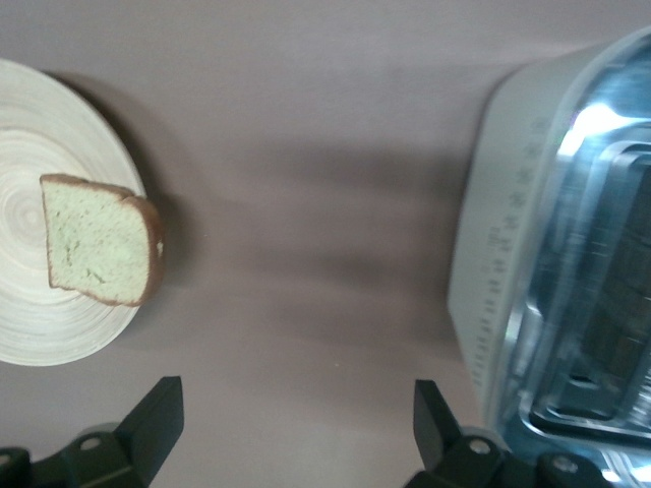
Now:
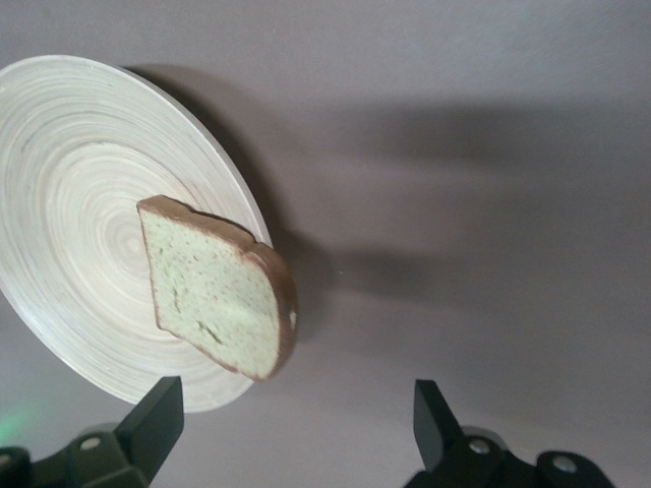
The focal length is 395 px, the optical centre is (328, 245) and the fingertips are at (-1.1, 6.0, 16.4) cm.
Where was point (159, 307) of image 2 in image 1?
[52, 267]
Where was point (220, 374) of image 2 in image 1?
[105, 319]
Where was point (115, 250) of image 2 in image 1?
[13, 224]
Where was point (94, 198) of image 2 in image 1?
out of view
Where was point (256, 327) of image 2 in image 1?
[131, 258]
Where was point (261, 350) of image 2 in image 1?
[136, 276]
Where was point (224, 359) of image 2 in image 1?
[107, 296]
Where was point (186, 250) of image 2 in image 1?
[79, 207]
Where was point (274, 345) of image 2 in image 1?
[145, 268]
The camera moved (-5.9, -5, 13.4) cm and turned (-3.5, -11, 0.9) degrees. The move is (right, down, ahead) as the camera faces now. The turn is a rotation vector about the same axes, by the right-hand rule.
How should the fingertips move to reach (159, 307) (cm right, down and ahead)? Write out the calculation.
Match in image 1: (52, 267)
Lens distortion: small
Without the rotation = (52, 267) rotated by (3.5, 11, -0.9) degrees = (153, 245)
Shift in y = 245 − 307 = -62 px
Pixels from centre = 245 − 245 = 0 px
Depth = (focal length × move down − pixels from centre × move ahead) / shift = (395 × (-5) − 0 × 13.4) / (-62) = (-1975 − 0) / (-62) = -1975 / (-62) = 31.9 cm
Right of the camera = (x − centre x) × depth / focal length = (159 − 328) × 31.9 / 395 = -13.6 cm
Down from the camera = (y − centre y) × depth / focal length = (307 − 245) × 31.9 / 395 = 5.0 cm
Offset = (right, down, depth) − fingertips = (-13.6, 5.0, 31.9) − (-1.1, 6.0, 16.4) = (-12.5, -1.0, 15.5) cm
Is that point where the fingertips would close? no
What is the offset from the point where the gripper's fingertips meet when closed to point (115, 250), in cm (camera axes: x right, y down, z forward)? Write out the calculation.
Match in image 1: (13, 224)
Lens distortion: small
Without the rotation = (13, 224) rotated by (3.5, 11, -0.9) degrees = (120, 207)
Shift in y = 207 − 250 = -43 px
Pixels from centre = 207 − 245 = -38 px
Depth = (focal length × move down − pixels from centre × move ahead) / shift = (395 × (-5) − (-38) × 13.4) / (-43) = (-1975 − (-509.2)) / (-43) = -1465.8 / (-43) = 34.1 cm
Right of the camera ≈ -18.5 cm
Down from the camera ≈ 0.4 cm
Offset = (right, down, depth) − fingertips = (-18.5, 0.4, 34.1) − (-1.1, 6.0, 16.4) = (-17.4, -5.6, 17.7) cm
Is that point where the fingertips would close? no
